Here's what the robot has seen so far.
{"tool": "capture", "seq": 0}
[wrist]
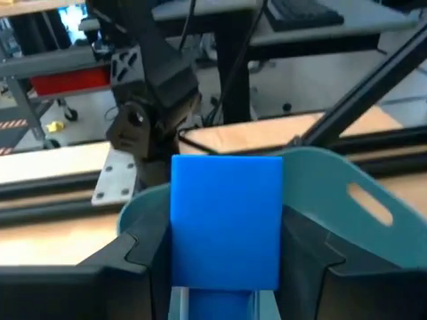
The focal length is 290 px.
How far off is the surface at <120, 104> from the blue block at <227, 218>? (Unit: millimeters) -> 222 millimetres
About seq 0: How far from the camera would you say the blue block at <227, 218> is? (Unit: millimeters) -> 80 millimetres
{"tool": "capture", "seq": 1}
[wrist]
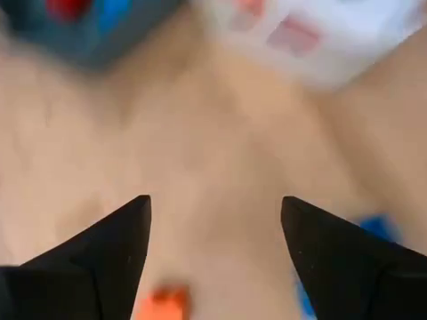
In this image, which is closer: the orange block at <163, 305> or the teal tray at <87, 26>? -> The orange block
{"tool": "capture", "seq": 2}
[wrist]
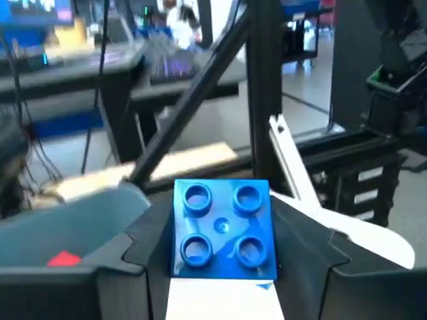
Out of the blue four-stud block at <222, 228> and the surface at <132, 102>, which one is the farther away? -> The surface at <132, 102>
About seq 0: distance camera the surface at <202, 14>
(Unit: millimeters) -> 665 millimetres
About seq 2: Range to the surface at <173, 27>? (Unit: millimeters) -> 2093 millimetres
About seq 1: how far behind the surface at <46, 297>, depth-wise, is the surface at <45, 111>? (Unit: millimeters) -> 210 millimetres
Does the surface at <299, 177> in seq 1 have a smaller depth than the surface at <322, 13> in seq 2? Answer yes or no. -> Yes
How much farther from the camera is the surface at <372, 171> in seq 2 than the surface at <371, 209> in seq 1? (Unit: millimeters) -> 251 millimetres
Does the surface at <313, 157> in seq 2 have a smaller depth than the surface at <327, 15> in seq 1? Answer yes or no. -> No
